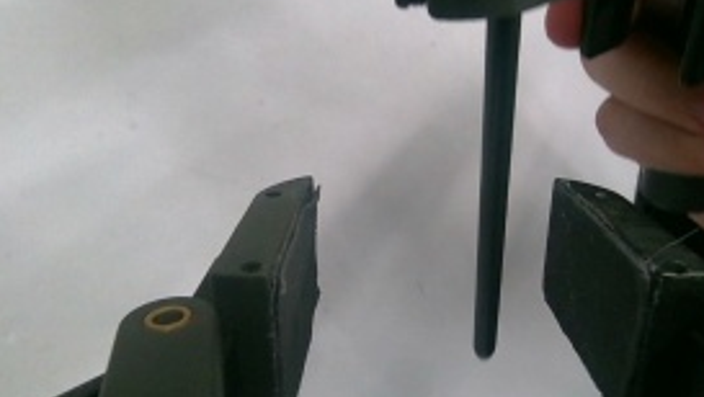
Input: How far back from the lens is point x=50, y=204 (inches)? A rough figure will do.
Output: 6 inches
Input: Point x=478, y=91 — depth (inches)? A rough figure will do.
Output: 11 inches
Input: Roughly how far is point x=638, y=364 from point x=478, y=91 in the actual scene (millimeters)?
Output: 229 millimeters
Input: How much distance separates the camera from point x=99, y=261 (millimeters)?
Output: 144 millimeters
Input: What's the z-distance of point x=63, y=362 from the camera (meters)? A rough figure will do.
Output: 0.13 meters
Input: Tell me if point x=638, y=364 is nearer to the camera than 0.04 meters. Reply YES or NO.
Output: NO
